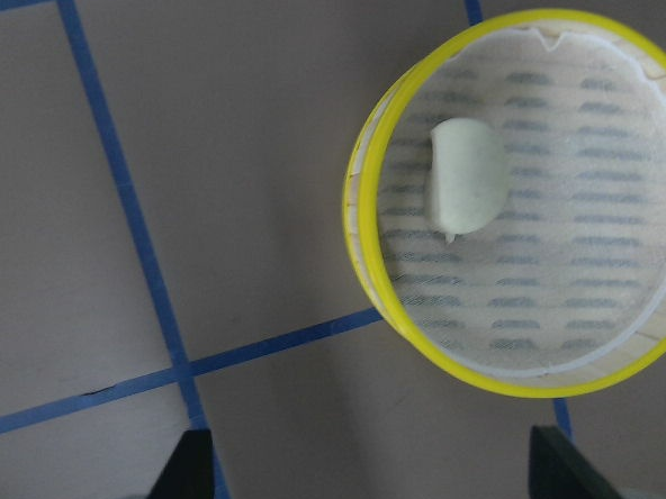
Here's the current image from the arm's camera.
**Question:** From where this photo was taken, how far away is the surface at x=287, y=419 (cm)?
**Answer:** 33.6 cm

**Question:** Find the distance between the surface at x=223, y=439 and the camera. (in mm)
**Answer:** 331 mm

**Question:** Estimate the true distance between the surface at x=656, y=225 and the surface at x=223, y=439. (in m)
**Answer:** 0.304 m

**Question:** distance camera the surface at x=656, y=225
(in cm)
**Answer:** 32.5 cm

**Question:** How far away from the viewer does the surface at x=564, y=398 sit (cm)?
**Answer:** 36.7 cm

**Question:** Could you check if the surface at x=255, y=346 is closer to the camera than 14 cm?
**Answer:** no

